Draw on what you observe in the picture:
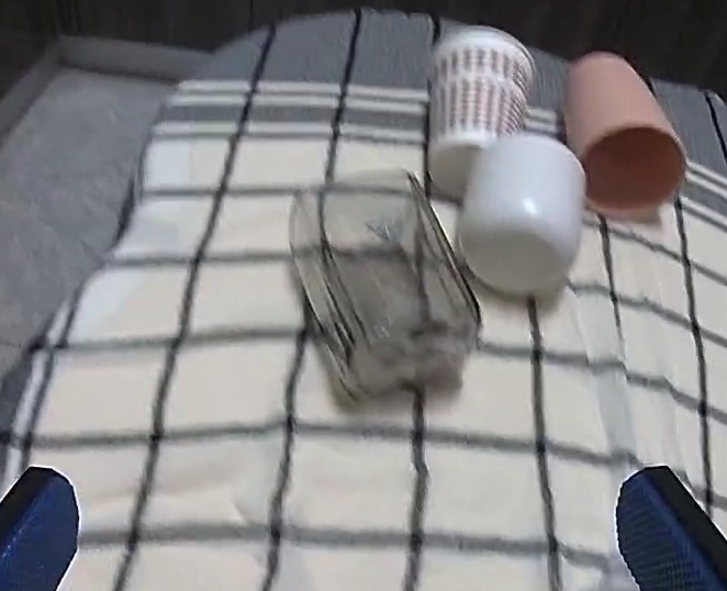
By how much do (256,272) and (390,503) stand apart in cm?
14.3

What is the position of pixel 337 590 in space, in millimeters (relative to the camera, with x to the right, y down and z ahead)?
(-10, 122, 260)

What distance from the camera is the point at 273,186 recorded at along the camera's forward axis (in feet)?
1.312

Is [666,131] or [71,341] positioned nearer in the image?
[71,341]

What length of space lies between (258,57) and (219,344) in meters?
0.257

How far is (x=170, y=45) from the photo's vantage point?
115.4 cm

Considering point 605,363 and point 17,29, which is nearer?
point 605,363

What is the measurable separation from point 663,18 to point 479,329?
903 mm

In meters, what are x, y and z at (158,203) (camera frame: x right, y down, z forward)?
(-0.120, -0.054, 0.381)

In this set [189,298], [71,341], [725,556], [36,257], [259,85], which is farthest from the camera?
[36,257]

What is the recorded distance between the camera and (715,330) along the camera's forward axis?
0.379 metres

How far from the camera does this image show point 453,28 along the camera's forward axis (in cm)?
54.8

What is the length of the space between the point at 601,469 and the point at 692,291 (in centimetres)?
15.4

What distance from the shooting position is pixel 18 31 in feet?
3.332

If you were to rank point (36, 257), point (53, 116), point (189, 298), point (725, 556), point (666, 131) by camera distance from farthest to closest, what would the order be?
1. point (53, 116)
2. point (36, 257)
3. point (666, 131)
4. point (189, 298)
5. point (725, 556)

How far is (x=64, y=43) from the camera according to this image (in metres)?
1.174

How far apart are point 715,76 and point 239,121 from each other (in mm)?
922

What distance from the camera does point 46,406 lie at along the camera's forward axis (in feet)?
0.959

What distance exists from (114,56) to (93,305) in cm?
103.7

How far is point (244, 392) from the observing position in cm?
31.3

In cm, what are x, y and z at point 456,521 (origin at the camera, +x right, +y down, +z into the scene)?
(4.1, 10.0, 28.7)

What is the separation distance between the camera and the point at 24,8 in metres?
1.005

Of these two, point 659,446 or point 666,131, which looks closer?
point 659,446
